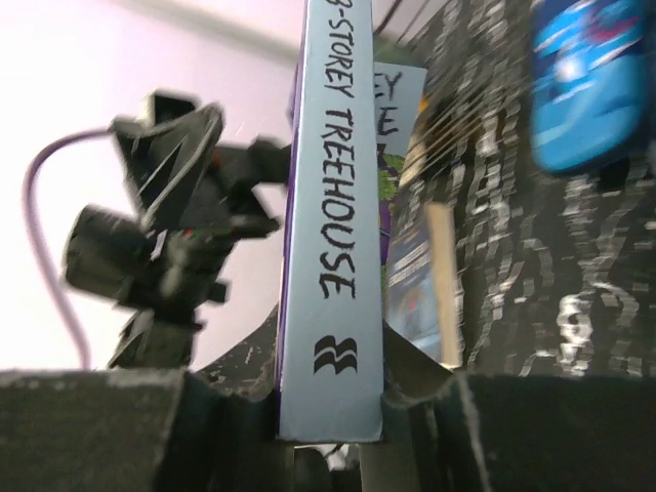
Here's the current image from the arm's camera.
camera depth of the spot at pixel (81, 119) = 74cm.
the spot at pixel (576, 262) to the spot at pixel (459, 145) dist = 26cm.
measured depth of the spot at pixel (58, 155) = 71cm.
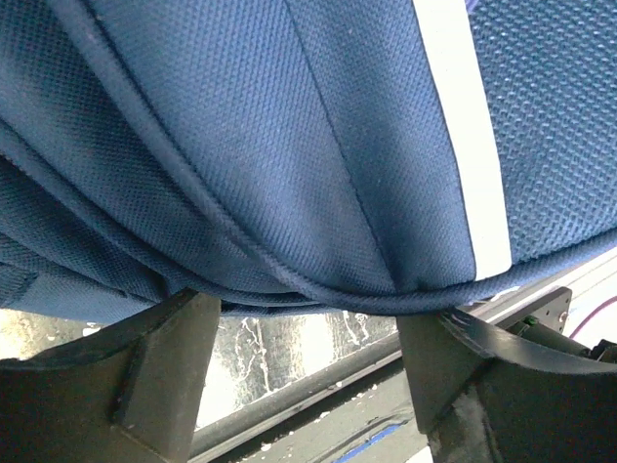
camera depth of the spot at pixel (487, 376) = 7cm.
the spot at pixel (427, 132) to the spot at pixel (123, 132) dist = 7cm.
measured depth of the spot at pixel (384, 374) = 32cm.
